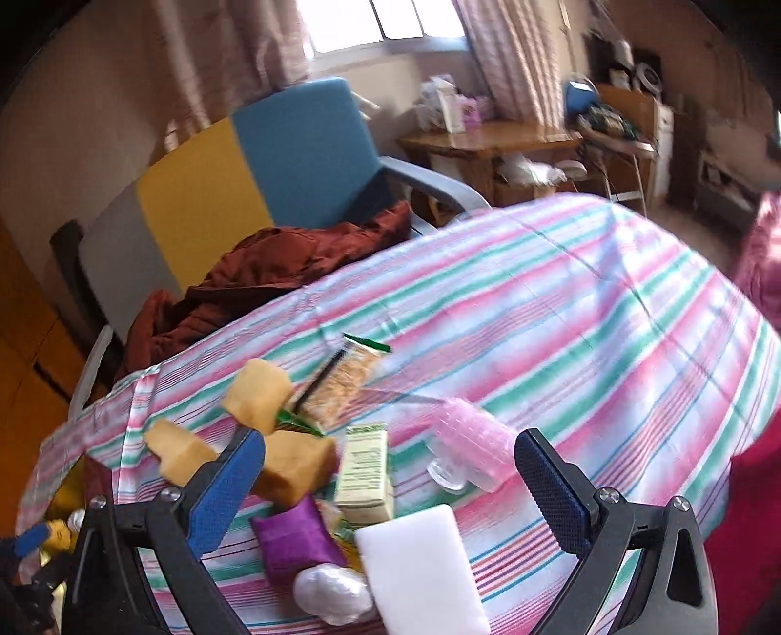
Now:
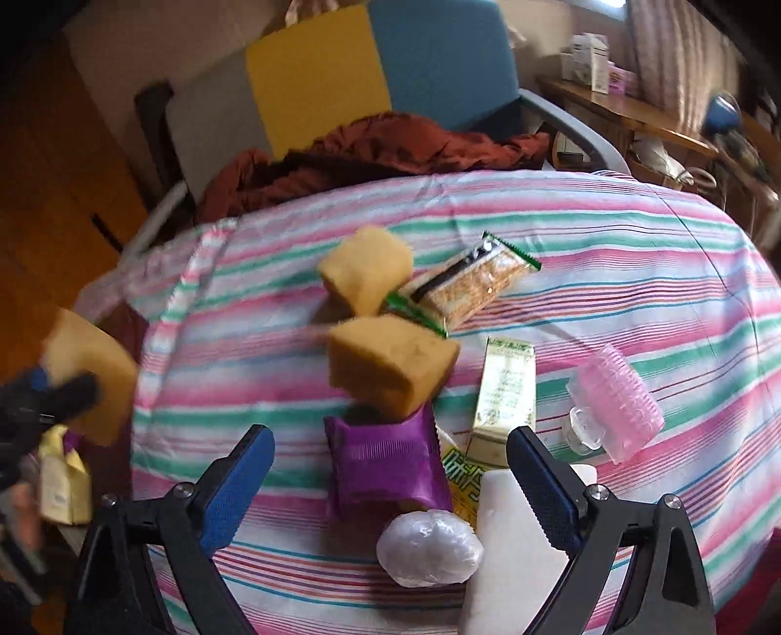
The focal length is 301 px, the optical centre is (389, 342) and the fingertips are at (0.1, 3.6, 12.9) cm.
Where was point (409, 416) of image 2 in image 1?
[297, 503]
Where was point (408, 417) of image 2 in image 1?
[297, 504]
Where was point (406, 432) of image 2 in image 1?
[299, 514]
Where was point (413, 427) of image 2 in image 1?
[302, 509]
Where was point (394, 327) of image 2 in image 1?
[282, 439]
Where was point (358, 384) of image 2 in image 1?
[264, 488]
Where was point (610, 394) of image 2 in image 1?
[462, 439]
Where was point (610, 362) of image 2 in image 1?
[454, 414]
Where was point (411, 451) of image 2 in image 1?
[303, 527]
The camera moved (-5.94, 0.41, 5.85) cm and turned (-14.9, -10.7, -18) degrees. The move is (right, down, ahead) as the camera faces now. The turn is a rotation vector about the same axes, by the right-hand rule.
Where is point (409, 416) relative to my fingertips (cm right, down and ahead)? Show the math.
Match in image 1: (297, 503)
Lens distortion: too large to triangulate
Depth ≈ 14.8 cm
Right of the camera ≈ 1.0 cm
Down from the camera ≈ 3.8 cm
Offset = (right, down, depth) - fingertips = (1.0, 3.8, 14.8) - (0.1, 3.6, 12.9) = (0.9, 0.2, 1.9) cm
Between the fingers? no
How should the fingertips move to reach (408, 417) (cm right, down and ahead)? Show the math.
Match in image 1: (297, 504)
Lens distortion: too large to triangulate
Depth ≈ 14.7 cm
Right of the camera ≈ 1.0 cm
Down from the camera ≈ 3.8 cm
Offset = (right, down, depth) - fingertips = (1.0, 3.8, 14.7) - (0.1, 3.6, 12.9) = (0.9, 0.2, 1.8) cm
Between the fingers? no
